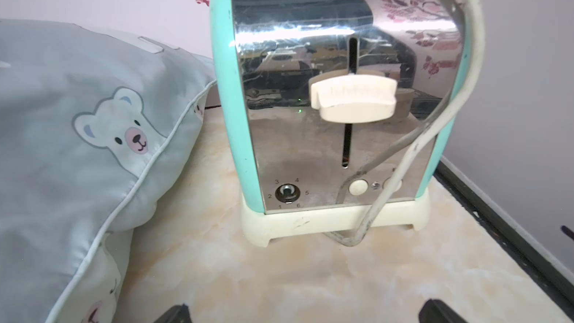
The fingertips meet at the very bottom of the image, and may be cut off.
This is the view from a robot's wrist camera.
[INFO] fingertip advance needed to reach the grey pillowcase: 124 millimeters.
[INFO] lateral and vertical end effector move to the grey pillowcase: 169 millimeters to the left, 54 millimeters up.
